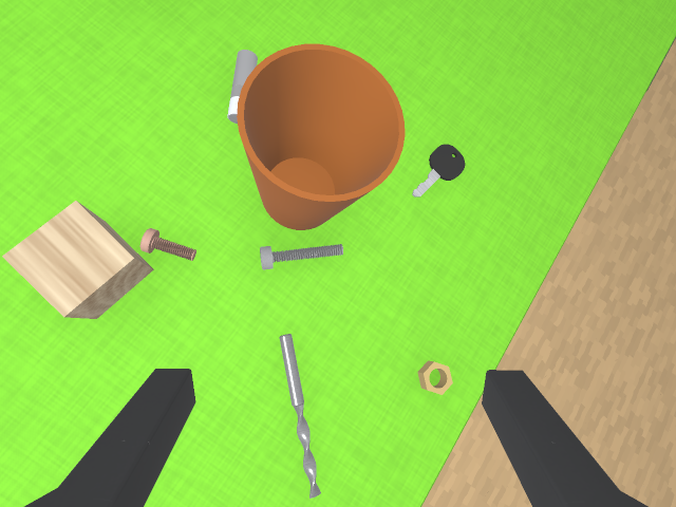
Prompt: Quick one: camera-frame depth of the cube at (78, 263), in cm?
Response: about 20.6 centimeters

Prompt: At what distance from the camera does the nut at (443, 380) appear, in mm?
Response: about 274 millimeters

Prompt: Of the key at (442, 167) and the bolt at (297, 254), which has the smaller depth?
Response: the bolt

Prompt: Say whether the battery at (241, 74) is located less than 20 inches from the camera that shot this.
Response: yes

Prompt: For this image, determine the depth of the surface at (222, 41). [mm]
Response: about 291 millimeters

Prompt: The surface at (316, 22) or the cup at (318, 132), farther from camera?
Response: the surface at (316, 22)

